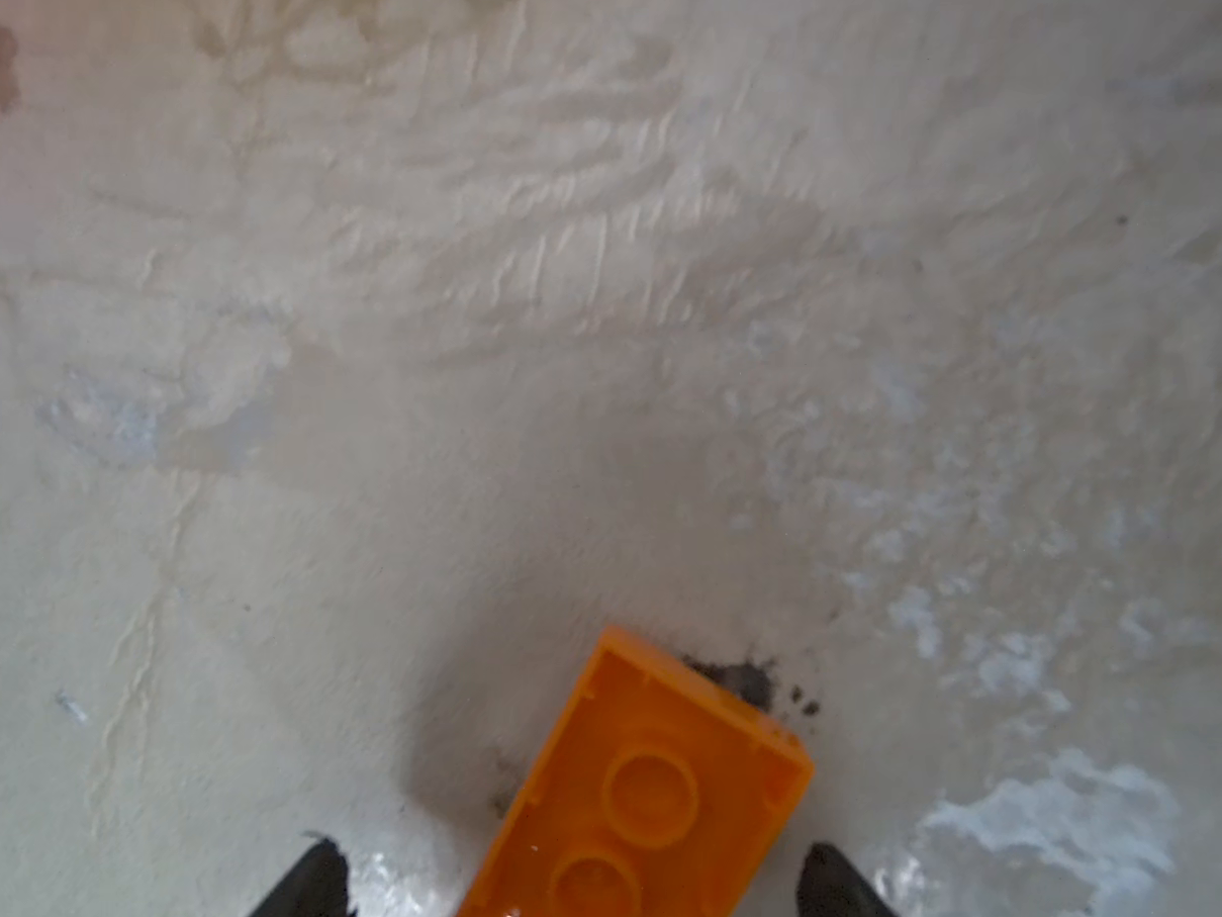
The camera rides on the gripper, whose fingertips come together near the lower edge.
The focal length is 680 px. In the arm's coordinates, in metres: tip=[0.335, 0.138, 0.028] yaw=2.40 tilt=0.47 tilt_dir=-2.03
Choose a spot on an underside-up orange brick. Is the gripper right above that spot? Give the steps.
Underside-up orange brick: pixel (649, 785)
Spot straight below the gripper: (576, 903)
Offset right in the picture ~ 0.010 m
Offset up in the picture ~ 0.016 m
Picture right, in the arm's axes = (cos(yaw), sin(yaw)) = (cos(2.40), sin(2.40)) = (-0.737, 0.675)
Picture up, in the arm's axes = (-sin(yaw), cos(yaw)) = (-0.675, -0.737)
Move = offset right * picture right + offset up * picture up = 0.010 * (-0.737, 0.675) + 0.016 * (-0.675, -0.737) = (-0.018, -0.005) m
Target = tip + move = (0.335, 0.138) + (-0.018, -0.005) = (0.317, 0.133) m
Distance to move = sqrt((-0.018)**2 + (-0.005)**2) = 0.019 m
Lined up (within 0.02 m)? 0.019 < 0.02, so yes
